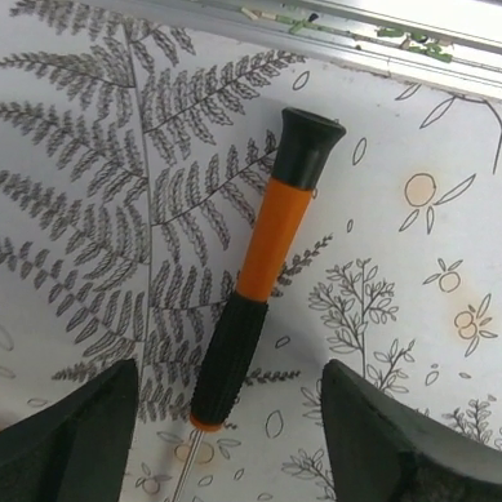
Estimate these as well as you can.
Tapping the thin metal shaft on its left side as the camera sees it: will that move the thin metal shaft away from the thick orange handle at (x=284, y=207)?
no
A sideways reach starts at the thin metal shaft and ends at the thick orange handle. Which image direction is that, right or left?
right
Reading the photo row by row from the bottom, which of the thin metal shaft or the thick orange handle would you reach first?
the thin metal shaft
